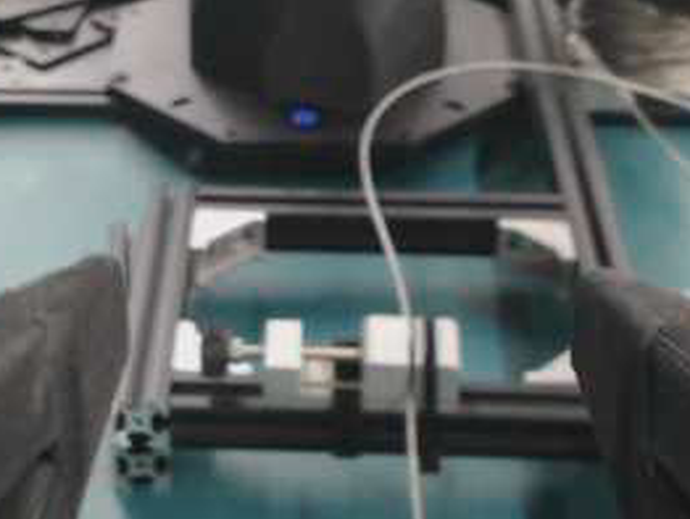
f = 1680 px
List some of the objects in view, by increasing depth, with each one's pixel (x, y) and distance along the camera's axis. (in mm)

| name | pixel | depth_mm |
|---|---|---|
| black aluminum frame | [164, 412] | 551 |
| silver metal bracket | [222, 241] | 645 |
| silver metal bracket | [535, 243] | 649 |

